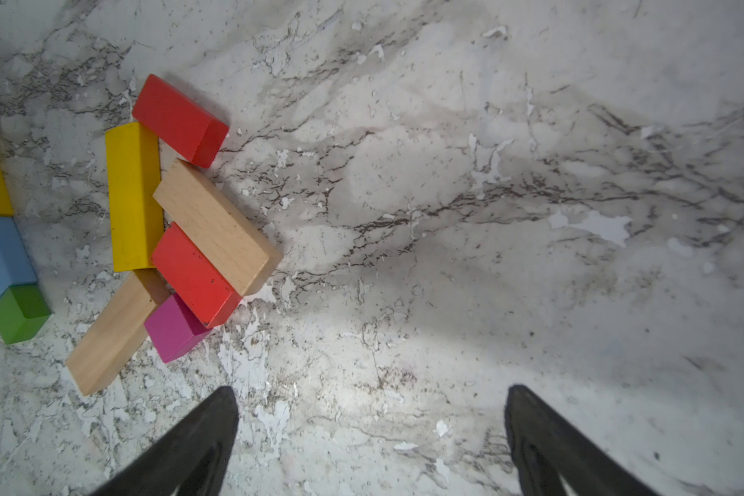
Prompt: How far across, left or right, is the yellow bar located at (131, 141) from the jaws? Tell me briefly.
Response: 156 mm to the left, approximately.

Prompt: How far apart are the jaw tips and the magenta cube located at (175, 329)? Tell me briefly.
Response: That's about 141 mm.

Prompt: Suppose you drive the end effector forward by 220 mm. Would you still come up short of the yellow bar located at (131, 141)?
Response: no

